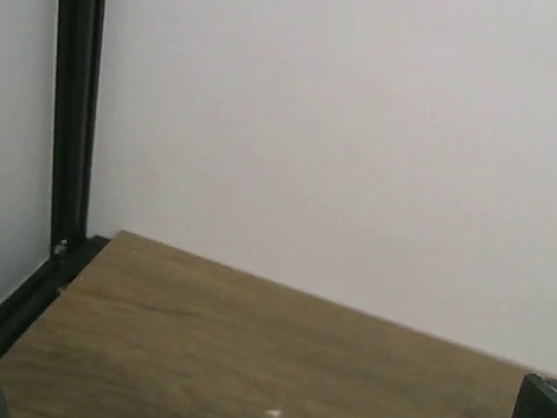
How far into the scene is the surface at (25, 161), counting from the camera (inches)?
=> 18.9 in
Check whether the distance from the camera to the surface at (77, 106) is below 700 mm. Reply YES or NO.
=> YES
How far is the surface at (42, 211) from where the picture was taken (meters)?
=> 0.538 m
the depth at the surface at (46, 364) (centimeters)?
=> 41.3 cm
